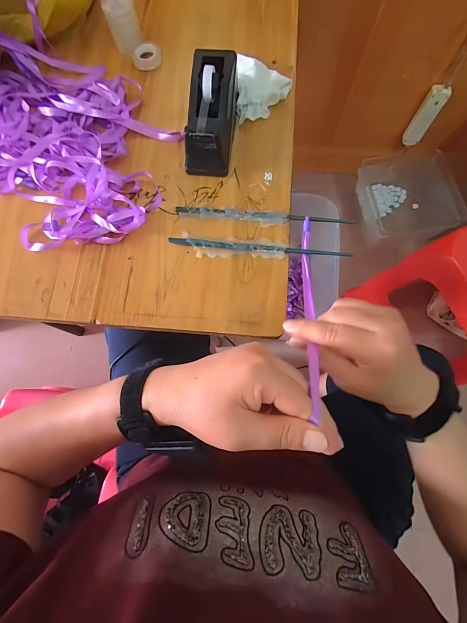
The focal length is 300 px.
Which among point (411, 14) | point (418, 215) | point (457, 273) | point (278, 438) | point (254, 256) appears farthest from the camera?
point (418, 215)

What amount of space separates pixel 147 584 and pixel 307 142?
1.256 metres

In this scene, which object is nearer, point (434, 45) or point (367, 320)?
point (367, 320)

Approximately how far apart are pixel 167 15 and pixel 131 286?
49.7cm

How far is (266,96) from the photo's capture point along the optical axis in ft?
1.473

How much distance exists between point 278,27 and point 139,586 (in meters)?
0.731

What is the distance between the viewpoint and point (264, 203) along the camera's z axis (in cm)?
41.0

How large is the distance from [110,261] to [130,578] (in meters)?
0.327

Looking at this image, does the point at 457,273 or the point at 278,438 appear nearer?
the point at 278,438

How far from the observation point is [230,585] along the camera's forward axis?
19.2 centimetres

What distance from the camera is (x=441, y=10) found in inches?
29.68

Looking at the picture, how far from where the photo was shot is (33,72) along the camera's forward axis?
1.507 feet

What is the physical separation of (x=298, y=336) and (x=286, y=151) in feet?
1.007

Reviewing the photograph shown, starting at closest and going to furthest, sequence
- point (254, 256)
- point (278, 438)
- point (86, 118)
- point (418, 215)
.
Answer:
1. point (278, 438)
2. point (254, 256)
3. point (86, 118)
4. point (418, 215)

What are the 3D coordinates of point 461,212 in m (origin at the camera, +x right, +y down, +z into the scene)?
(0.825, -0.357, 1.074)

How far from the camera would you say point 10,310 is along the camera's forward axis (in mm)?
381

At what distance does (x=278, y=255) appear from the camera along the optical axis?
0.385 meters

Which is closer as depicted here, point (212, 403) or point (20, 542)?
point (212, 403)

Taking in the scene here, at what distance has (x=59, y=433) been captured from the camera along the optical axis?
26.0cm

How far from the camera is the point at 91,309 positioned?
14.80 inches

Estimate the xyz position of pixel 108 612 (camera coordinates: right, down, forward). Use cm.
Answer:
(-7.2, 17.3, 17.1)

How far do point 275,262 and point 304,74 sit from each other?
903mm

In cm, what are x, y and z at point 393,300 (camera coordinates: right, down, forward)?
(62.9, -4.2, 117.0)
